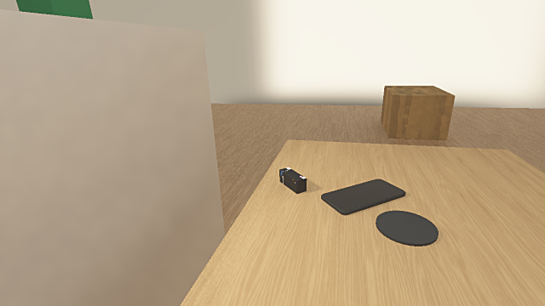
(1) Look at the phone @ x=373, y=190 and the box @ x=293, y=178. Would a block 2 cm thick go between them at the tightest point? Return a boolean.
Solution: true
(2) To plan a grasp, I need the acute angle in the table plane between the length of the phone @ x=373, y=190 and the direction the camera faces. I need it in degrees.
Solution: roughly 65°
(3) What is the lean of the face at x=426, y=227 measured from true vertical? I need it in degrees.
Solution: roughly 90°
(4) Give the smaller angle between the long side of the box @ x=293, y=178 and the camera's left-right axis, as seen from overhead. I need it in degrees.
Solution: roughly 61°
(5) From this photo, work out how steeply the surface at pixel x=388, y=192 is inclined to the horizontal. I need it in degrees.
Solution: roughly 1°
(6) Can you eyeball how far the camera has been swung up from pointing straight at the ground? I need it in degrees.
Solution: roughly 70°
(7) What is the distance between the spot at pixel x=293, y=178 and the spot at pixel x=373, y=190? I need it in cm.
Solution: roughly 15 cm
